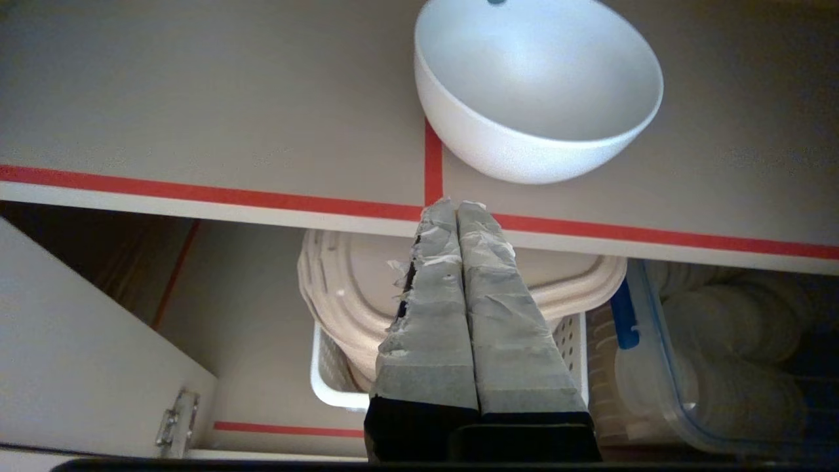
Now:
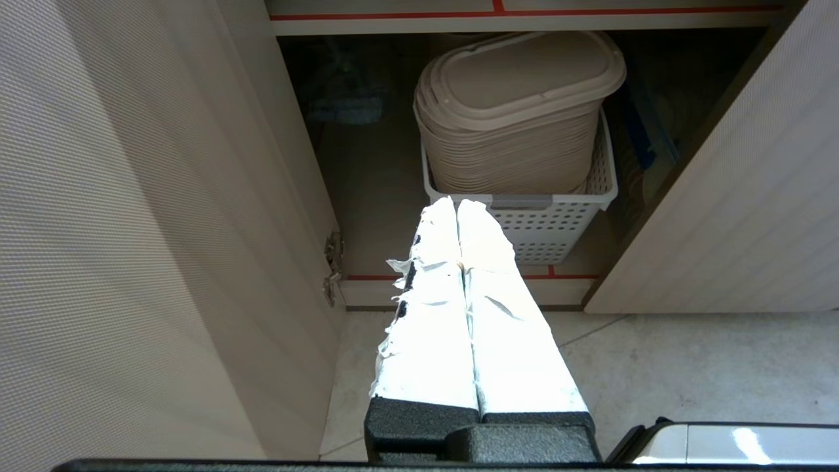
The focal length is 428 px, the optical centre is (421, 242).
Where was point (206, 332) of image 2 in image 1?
out of view
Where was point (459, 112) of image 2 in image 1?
[359, 317]
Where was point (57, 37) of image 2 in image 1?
out of view
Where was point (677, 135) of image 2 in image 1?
[664, 308]
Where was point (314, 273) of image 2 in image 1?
out of view
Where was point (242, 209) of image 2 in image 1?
out of view
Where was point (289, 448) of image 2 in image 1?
out of view
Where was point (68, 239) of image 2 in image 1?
out of view
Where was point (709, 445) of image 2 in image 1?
out of view
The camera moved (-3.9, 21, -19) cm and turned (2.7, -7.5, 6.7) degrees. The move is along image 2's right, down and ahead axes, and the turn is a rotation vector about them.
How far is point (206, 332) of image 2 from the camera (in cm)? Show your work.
In image 1: out of view, so can't triangulate
Estimated depth ≈ 29.1 cm
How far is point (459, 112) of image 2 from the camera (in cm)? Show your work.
In image 1: (359, 317)
Lens distortion: small
With the camera's turn undone = (359, 317) rotated by (-2.7, 7.5, -6.7) degrees = (425, 341)
Disparity in y = 341 − 112 = 229 px
Pixels from centre = 341 − 242 = 99 px
Depth = (focal length × move down − pixels from centre × move ahead) / disparity = (428 × 21 − 99 × (-19)) / 229 = (8988 − (-1881)) / 229 = 10869 / 229 = 47.5 cm
